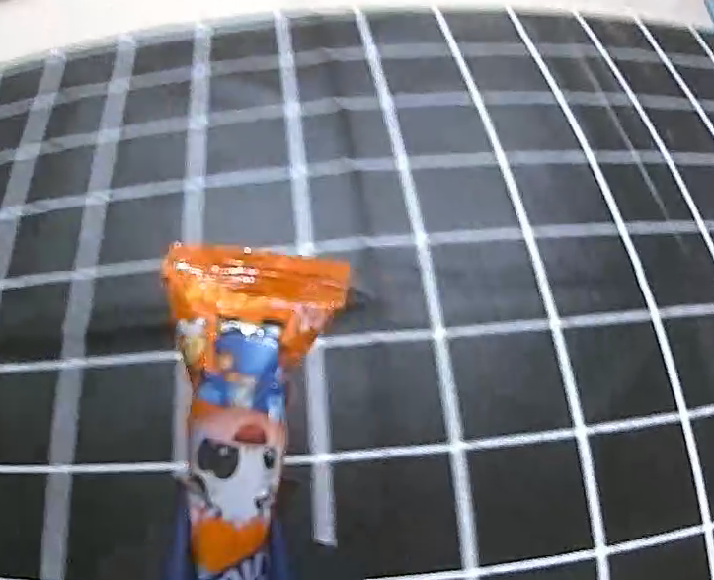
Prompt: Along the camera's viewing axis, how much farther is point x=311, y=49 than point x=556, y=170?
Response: About 5.3 centimeters.

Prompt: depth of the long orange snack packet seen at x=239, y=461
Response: About 10.3 centimeters.

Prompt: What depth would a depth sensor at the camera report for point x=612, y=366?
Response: About 24.4 centimeters.

